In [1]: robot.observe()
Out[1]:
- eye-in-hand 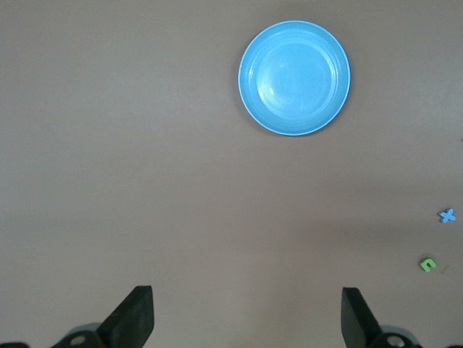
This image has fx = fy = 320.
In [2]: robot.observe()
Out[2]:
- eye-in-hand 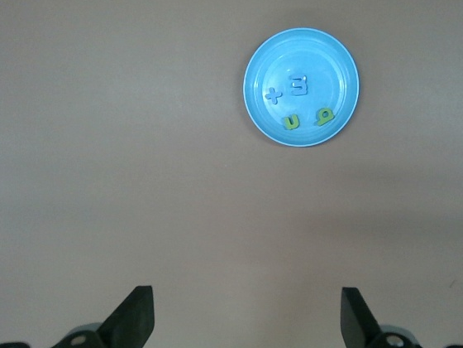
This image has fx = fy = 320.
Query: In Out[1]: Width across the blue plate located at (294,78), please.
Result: 0.199 meters.
